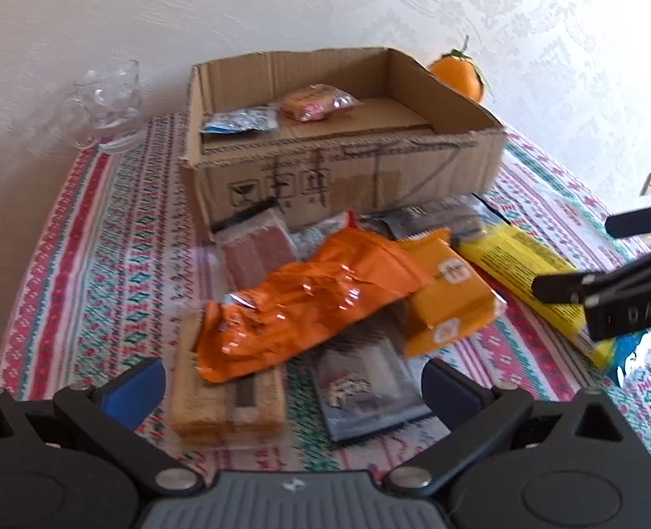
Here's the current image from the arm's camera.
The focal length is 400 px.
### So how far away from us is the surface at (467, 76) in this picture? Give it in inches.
17 in.

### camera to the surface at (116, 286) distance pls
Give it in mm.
Somewhere near 253 mm.

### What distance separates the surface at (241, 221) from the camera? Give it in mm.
Estimated at 262 mm.

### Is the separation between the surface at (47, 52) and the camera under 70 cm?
Yes

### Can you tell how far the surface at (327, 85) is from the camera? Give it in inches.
Looks like 16 in.

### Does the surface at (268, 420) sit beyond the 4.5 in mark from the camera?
Yes

